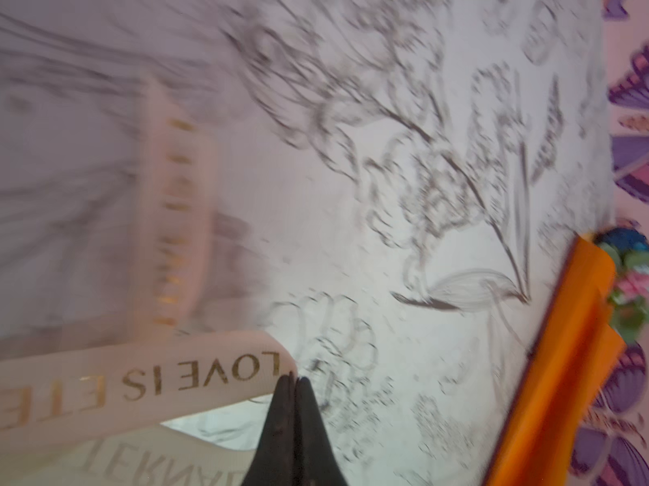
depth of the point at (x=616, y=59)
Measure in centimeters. 39.7 centimeters
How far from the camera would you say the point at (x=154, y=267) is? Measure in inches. 3.6 inches
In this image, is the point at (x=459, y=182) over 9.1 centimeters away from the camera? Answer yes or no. Yes
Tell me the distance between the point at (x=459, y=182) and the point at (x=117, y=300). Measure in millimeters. 215 millimeters
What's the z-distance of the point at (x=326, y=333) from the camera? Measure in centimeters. 15.1 centimeters
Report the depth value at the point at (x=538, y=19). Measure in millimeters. 239 millimeters
